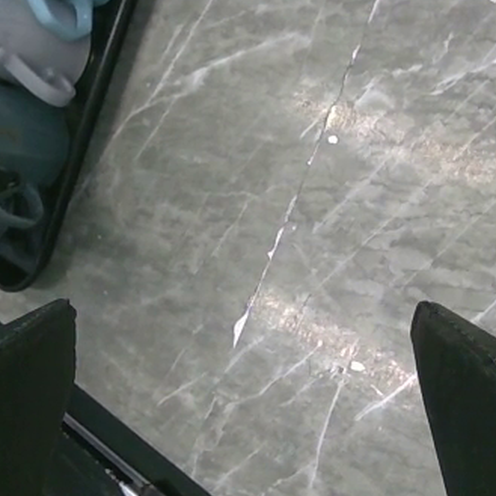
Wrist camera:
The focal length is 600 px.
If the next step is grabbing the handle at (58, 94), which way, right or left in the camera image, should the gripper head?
left
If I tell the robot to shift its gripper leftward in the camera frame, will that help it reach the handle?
yes
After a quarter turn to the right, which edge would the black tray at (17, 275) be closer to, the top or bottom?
top
